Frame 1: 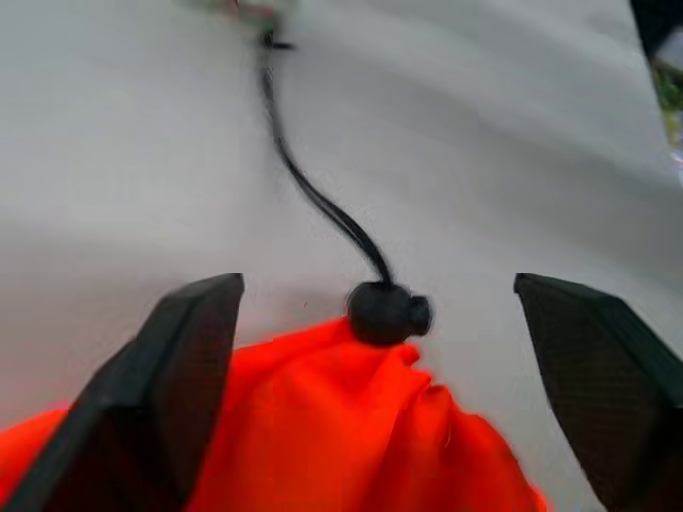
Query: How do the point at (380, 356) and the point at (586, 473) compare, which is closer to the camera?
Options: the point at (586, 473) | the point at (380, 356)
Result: the point at (586, 473)
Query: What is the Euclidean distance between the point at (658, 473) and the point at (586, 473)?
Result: 0.015m
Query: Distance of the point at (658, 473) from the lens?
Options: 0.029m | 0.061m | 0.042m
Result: 0.061m
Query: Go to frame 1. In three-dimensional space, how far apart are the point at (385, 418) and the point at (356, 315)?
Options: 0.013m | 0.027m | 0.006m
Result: 0.027m
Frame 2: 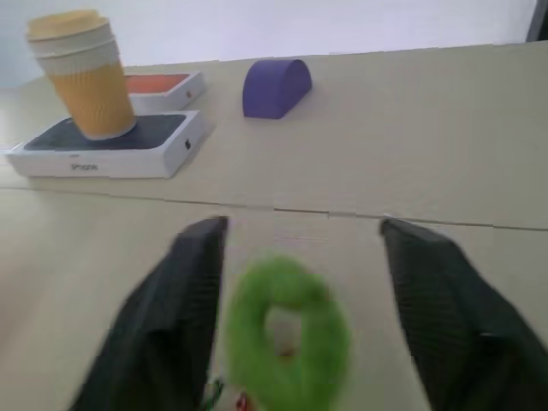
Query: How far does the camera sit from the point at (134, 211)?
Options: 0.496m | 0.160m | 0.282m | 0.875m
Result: 0.282m
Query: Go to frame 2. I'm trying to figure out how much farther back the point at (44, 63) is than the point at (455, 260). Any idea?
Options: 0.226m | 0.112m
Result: 0.226m
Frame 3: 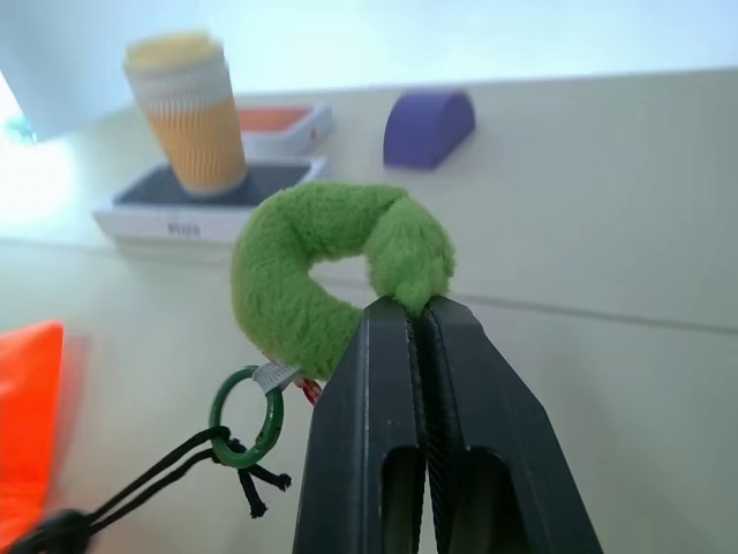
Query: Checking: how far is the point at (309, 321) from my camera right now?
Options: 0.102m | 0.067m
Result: 0.102m
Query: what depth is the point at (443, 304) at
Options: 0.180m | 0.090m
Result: 0.090m
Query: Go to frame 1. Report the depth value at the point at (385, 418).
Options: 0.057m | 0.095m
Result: 0.095m
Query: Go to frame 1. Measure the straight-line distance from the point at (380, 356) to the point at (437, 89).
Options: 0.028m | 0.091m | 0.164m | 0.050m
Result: 0.164m
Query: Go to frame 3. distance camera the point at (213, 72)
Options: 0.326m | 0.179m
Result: 0.326m
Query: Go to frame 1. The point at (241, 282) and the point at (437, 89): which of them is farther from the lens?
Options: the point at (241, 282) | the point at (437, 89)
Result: the point at (437, 89)
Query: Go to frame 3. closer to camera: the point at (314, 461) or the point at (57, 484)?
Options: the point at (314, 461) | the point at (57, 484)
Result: the point at (314, 461)
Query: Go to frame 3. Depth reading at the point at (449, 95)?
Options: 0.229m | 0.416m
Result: 0.416m
